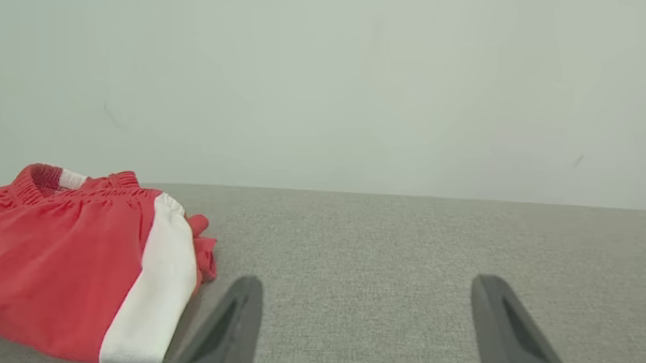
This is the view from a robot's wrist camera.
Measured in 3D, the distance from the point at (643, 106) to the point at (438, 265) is 17.5 inches.
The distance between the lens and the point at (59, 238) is 11.4 inches.
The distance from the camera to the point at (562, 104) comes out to 25.1 inches.
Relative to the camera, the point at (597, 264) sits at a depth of 14.2 inches.
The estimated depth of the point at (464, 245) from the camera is 15.2 inches.
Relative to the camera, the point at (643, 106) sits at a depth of 24.8 inches.
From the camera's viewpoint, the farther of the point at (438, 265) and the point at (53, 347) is the point at (438, 265).
